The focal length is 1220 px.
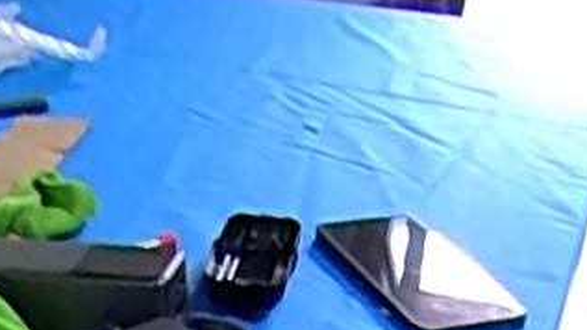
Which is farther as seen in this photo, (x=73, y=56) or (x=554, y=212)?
(x=73, y=56)

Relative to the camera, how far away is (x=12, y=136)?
1.008 metres

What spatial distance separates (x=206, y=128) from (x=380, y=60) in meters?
0.307

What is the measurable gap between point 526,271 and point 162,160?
0.321 metres

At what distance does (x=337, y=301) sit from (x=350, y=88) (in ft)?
1.481

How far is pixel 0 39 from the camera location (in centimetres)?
110.1

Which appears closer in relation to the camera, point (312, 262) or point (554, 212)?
point (312, 262)

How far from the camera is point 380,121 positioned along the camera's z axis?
3.628ft

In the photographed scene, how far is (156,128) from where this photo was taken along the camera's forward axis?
3.459 ft

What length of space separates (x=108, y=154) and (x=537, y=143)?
14.45 inches

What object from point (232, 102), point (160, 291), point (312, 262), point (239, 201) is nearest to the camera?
point (160, 291)

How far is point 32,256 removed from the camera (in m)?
0.684

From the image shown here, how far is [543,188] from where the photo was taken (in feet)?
3.172

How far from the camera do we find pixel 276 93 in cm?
115.8

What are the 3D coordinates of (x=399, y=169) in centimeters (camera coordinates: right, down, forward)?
(8.6, 0.4, 99.8)

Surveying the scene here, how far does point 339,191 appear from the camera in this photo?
937mm

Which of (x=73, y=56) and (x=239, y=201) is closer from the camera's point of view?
(x=239, y=201)

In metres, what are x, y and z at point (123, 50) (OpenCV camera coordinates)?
(-0.171, -0.114, 1.224)

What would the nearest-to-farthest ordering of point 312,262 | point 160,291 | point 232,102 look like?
1. point 160,291
2. point 312,262
3. point 232,102

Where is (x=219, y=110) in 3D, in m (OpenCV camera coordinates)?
(-0.068, -0.050, 1.118)

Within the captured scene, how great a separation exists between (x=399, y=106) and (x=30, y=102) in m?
0.338

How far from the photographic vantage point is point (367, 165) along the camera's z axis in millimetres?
1001

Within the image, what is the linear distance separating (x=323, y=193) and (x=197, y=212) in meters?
0.107
